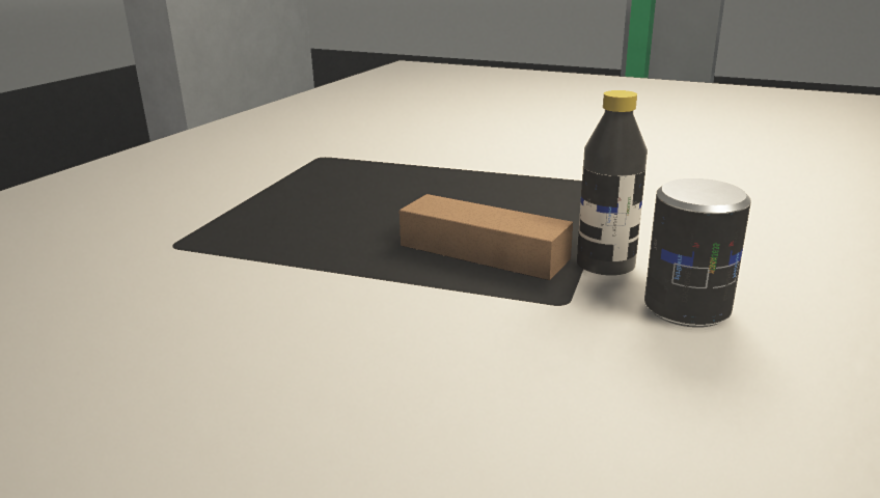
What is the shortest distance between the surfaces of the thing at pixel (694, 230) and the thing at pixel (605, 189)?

about 41mm

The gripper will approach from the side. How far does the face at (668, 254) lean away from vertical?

about 0 deg

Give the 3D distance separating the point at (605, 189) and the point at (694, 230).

about 113mm

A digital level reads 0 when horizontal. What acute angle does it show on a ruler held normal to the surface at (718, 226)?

about 0 deg

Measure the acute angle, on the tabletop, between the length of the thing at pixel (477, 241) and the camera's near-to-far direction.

about 59 deg

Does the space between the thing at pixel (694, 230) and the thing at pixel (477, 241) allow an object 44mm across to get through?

yep

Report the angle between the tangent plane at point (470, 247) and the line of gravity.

about 0 deg

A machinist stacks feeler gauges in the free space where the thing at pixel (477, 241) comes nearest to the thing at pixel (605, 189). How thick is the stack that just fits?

about 6mm

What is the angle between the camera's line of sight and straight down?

about 65 deg

